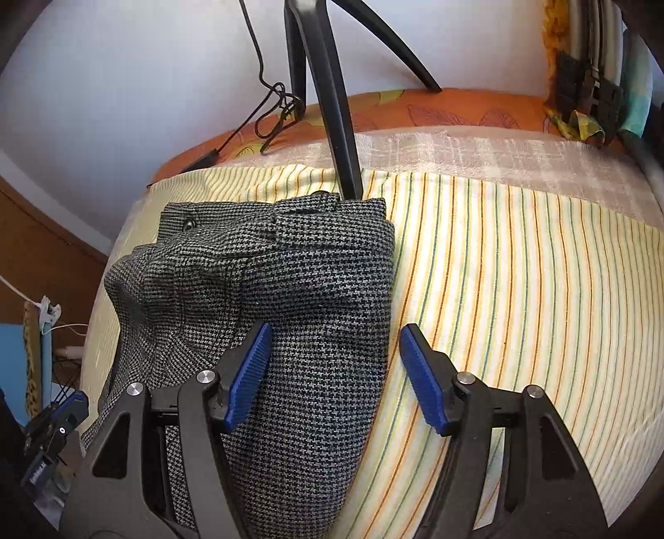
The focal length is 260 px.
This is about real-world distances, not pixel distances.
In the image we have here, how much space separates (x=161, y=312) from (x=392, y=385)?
0.434 ft

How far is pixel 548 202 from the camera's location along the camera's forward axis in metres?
0.11

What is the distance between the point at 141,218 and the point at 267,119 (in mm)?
235

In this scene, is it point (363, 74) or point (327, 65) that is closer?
point (327, 65)

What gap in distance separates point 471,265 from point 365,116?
173mm

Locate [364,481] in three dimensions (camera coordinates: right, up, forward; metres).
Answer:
(0.015, -0.105, 0.089)

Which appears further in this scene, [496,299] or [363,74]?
[363,74]

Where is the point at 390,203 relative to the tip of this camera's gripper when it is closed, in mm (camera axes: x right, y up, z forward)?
(34, 73, 25)

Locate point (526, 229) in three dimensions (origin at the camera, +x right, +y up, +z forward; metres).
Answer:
(0.109, 0.019, 0.115)

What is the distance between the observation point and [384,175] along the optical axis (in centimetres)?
16.3

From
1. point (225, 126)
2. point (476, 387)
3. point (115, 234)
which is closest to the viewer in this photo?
point (476, 387)

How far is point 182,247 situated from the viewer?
11.9cm

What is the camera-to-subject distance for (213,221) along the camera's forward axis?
0.516ft

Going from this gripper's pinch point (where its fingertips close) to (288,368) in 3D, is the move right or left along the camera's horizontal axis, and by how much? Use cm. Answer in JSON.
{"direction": "left", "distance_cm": 2.0}

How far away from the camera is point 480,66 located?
0.525 feet

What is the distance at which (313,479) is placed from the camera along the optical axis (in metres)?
0.08

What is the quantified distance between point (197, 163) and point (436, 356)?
33.8cm

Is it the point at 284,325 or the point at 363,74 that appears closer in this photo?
the point at 284,325

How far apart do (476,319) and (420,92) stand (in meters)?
0.22

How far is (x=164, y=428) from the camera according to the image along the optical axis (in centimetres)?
6.0

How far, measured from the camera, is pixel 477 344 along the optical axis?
0.335 ft

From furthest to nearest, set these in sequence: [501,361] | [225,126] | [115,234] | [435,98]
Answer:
[115,234], [225,126], [435,98], [501,361]

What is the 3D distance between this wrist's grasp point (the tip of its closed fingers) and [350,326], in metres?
0.03

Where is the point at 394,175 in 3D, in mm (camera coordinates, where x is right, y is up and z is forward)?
(40, 57, 158)

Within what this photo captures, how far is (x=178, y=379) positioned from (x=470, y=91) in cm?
33.3

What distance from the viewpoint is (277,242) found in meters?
0.10

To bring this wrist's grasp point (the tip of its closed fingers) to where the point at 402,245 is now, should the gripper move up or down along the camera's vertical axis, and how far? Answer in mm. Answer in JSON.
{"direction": "up", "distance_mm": 46}
